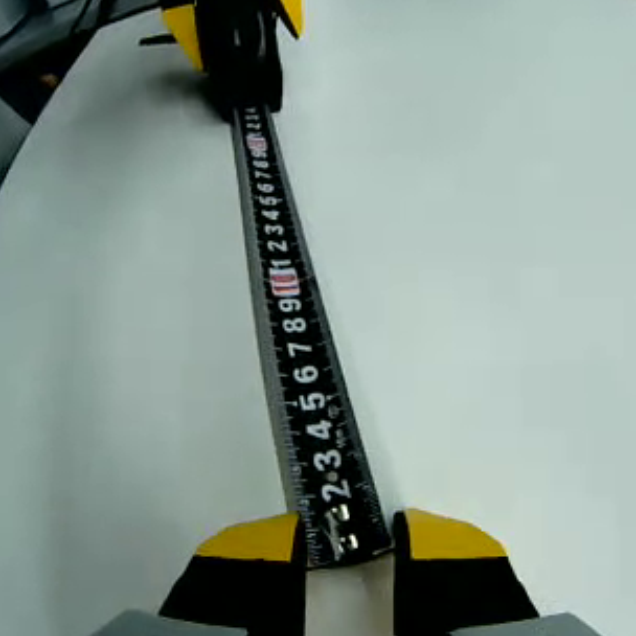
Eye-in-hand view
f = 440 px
Q: What's the tape measure's width?
A. 1 in
B. 2 in
C. 4 in
A: A.
Q: Could you estimate how far the tape measure is from the camera?
A. 3 in
B. 5 in
A: B.
